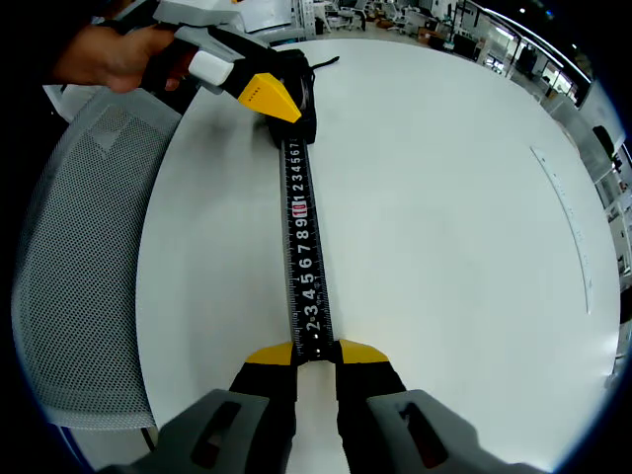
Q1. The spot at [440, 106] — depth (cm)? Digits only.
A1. 20.9

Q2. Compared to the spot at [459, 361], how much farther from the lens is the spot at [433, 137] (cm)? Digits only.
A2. 7.2

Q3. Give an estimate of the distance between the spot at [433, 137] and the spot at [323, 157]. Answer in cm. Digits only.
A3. 12.8

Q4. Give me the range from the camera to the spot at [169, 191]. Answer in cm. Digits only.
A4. 18.1

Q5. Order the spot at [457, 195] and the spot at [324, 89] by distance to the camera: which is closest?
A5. spot at [457, 195]

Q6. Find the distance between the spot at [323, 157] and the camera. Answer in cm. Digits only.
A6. 17.7

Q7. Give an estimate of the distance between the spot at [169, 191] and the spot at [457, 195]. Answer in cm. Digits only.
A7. 29.3

